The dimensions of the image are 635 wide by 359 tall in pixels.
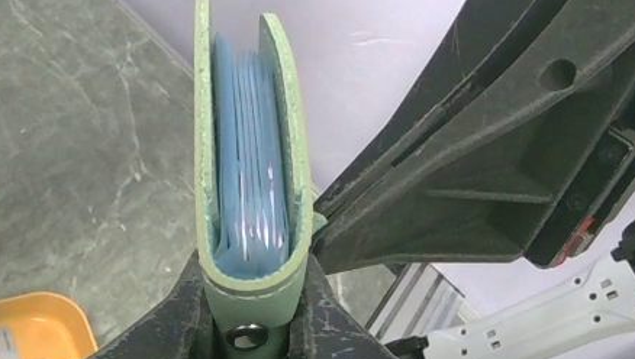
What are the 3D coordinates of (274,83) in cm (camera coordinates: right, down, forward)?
(-0.8, -1.7, 11.2)

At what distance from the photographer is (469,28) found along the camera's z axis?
0.175 meters

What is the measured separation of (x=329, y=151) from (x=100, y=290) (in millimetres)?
400

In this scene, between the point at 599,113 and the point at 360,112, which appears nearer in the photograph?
the point at 599,113

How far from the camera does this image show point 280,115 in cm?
10.8

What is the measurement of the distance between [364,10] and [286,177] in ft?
2.352

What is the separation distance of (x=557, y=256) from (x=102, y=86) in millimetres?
691

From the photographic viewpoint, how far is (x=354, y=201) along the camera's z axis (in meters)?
0.161

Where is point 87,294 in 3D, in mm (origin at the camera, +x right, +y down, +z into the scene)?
(-226, 113, 605)

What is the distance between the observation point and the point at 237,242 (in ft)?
0.314

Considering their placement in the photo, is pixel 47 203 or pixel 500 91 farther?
pixel 47 203

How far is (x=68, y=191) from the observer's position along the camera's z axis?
0.662 m

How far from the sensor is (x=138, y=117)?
781 mm

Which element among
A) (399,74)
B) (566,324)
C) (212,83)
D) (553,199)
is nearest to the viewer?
(212,83)

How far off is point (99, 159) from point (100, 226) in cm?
9.0

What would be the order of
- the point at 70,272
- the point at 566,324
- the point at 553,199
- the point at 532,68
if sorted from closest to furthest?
1. the point at 532,68
2. the point at 553,199
3. the point at 566,324
4. the point at 70,272

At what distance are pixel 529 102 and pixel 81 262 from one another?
1.820 ft

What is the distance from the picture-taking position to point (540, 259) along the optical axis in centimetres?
20.1

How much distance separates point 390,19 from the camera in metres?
0.776

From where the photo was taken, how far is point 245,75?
0.362 feet

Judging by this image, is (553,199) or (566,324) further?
(566,324)

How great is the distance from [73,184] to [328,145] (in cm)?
36.7

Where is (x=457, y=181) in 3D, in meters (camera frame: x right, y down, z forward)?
(0.039, 0.001, 0.176)
